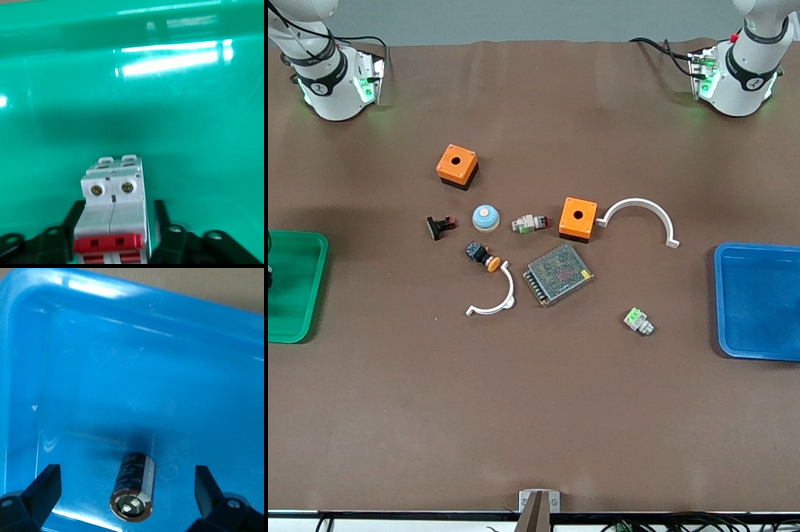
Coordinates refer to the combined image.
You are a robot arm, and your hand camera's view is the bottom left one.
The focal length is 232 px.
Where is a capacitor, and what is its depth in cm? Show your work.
Pixel: (135, 487)
Endpoints: (114, 485), (153, 489)
Apparent span = sqrt((153 - 114)^2 + (489 - 485)^2) = 39 px
Physical span: about 2.8 cm
Depth = focal length * physical span / apparent span = 232 * 2.8 / 39 = 16.7 cm
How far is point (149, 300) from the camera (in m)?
0.125
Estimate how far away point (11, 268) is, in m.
0.151
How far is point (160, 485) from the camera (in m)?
0.196
